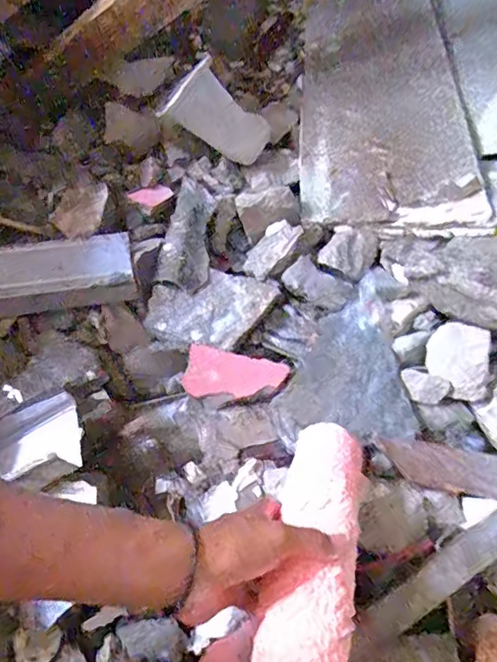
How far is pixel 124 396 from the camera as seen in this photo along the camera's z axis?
551 mm

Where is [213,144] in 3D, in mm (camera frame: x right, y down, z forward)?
(-49, -250, 677)

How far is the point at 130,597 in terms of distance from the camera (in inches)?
12.78

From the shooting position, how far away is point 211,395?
55.6cm

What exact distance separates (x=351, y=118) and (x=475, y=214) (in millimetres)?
201

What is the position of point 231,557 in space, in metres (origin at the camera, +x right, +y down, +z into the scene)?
(-0.013, 0.149, 0.346)

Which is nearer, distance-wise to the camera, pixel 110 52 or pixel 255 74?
pixel 110 52

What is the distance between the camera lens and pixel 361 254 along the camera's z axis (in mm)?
635

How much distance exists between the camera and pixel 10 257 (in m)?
0.54

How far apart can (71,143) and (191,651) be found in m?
0.62

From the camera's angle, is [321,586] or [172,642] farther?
[172,642]

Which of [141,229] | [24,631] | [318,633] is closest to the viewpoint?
[318,633]

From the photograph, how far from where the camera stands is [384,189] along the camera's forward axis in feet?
2.10

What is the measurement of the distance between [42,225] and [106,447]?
30.5cm

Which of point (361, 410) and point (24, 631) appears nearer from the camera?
point (24, 631)

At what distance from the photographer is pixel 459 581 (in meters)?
0.49

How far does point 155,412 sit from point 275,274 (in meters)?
0.21

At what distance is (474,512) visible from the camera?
55.5 cm

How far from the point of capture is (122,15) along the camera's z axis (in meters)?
0.59

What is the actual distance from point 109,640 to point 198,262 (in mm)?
387

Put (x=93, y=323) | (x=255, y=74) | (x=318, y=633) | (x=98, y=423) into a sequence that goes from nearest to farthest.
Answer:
(x=318, y=633), (x=98, y=423), (x=93, y=323), (x=255, y=74)

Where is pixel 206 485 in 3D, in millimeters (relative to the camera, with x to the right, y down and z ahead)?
(-46, 158, 533)

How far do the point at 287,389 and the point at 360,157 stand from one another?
1.018 ft
